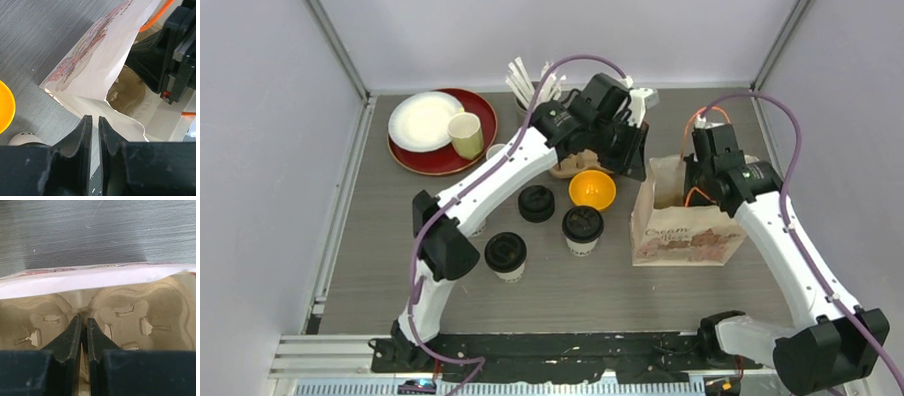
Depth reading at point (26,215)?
27.9 cm

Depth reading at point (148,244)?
30.4 cm

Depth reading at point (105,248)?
30.1 cm

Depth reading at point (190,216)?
29.8 cm

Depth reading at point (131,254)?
30.6 cm

